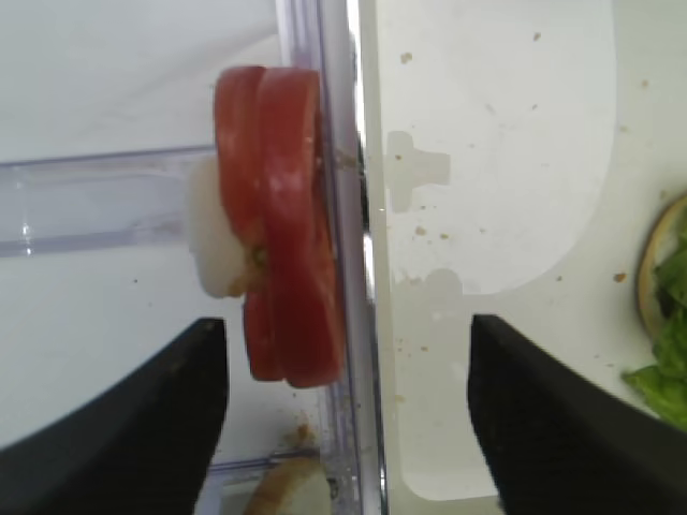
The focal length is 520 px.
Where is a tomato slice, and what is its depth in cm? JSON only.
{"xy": [302, 278], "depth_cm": 13.0}
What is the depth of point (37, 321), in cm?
20.7
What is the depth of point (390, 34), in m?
0.18
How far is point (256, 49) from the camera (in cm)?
18.0
